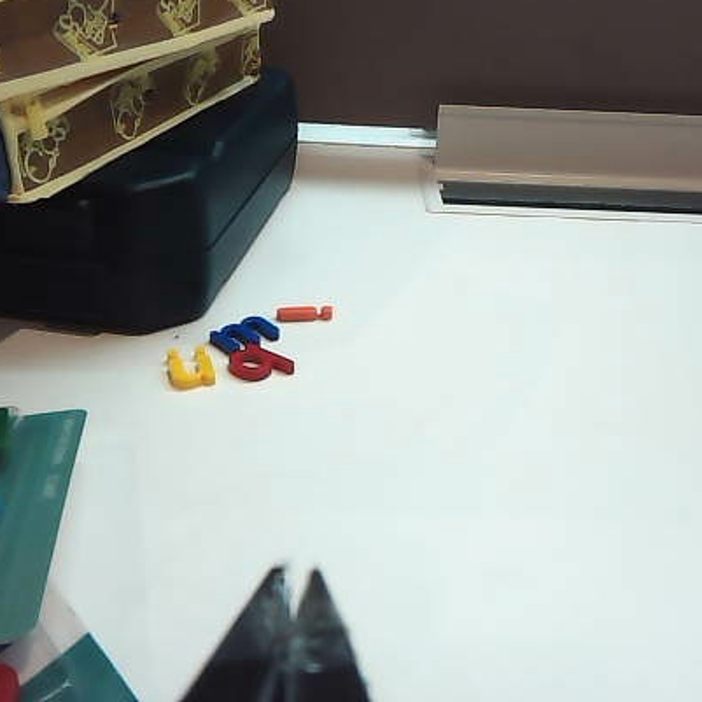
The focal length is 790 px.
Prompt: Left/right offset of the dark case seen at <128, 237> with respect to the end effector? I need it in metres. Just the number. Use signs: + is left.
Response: 0.116

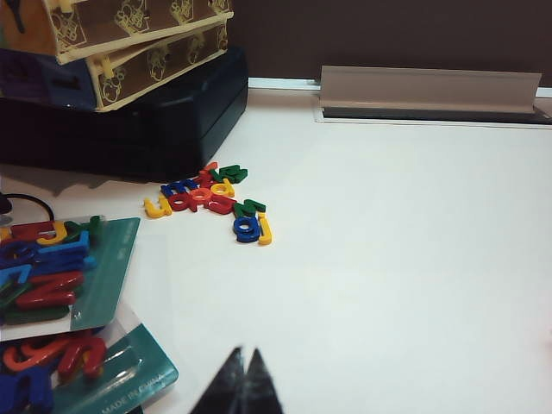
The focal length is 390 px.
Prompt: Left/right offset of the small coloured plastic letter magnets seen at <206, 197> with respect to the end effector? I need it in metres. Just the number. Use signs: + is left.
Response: 0.070

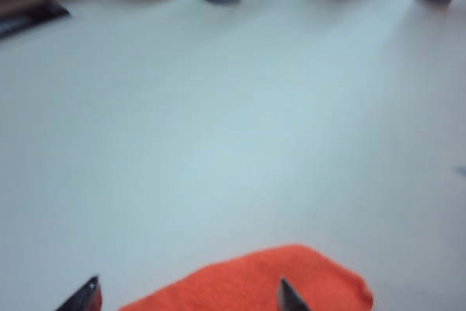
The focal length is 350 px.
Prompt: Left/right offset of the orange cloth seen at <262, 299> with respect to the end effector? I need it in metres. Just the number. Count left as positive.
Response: -0.035

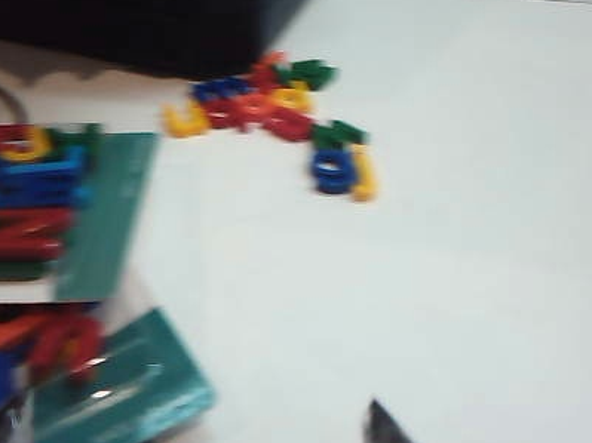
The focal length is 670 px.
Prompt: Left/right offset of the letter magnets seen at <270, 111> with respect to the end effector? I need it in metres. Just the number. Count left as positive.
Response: -0.012

